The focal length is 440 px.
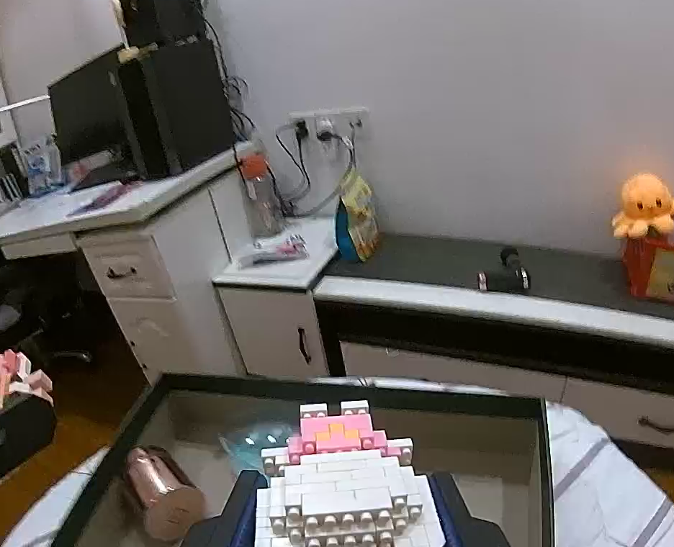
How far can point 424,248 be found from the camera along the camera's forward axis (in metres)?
1.24

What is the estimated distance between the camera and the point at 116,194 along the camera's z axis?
3.775 ft

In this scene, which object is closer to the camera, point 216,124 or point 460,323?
point 460,323

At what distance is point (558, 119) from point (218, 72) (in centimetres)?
94.6

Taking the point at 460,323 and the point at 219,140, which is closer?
the point at 460,323

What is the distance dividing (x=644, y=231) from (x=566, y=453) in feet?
2.76

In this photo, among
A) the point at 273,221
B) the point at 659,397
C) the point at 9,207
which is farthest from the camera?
the point at 9,207

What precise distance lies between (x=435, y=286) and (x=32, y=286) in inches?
60.26

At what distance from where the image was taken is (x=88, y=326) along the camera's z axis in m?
1.87

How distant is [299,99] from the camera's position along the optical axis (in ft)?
4.15

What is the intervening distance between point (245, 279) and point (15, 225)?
38.74 inches

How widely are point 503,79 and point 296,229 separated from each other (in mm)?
744

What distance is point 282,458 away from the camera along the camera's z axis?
108mm

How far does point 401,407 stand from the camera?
27.3 cm

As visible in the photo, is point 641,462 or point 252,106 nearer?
point 641,462

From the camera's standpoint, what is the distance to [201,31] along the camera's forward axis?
1.13 meters

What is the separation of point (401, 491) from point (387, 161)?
124.0cm

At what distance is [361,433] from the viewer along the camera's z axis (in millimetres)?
113

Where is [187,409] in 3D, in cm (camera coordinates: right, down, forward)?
(-11.8, 10.3, 32.3)

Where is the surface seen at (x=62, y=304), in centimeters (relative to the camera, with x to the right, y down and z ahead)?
(-112.3, 7.1, 157.7)

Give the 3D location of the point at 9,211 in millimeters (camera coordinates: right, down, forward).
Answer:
(-1551, -399, 1704)

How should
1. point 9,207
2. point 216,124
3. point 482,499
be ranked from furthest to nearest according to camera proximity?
point 9,207 > point 216,124 > point 482,499

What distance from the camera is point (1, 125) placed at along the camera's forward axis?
1730 millimetres
